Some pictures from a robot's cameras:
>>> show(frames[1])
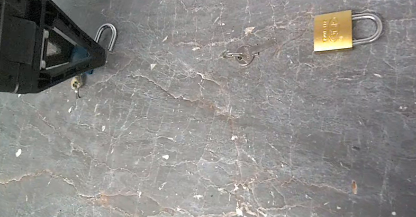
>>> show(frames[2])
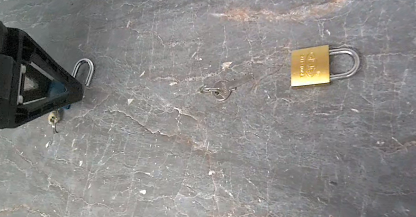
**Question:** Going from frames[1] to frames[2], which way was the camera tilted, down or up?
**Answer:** up

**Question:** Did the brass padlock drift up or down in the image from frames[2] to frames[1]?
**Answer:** up

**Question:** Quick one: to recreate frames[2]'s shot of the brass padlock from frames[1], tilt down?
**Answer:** no

